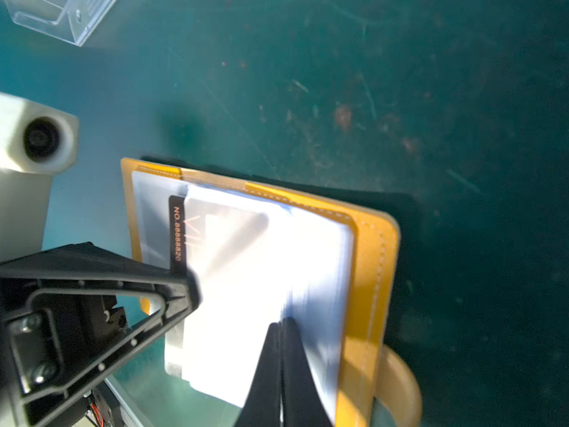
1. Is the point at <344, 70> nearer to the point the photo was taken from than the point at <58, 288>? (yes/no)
Yes.
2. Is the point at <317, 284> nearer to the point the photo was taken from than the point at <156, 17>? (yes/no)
Yes.
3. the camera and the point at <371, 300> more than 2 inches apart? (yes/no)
Yes.
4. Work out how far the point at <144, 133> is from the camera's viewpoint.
5.4 inches.
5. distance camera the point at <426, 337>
3.0 inches.
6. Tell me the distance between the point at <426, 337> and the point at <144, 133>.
6.3 inches.
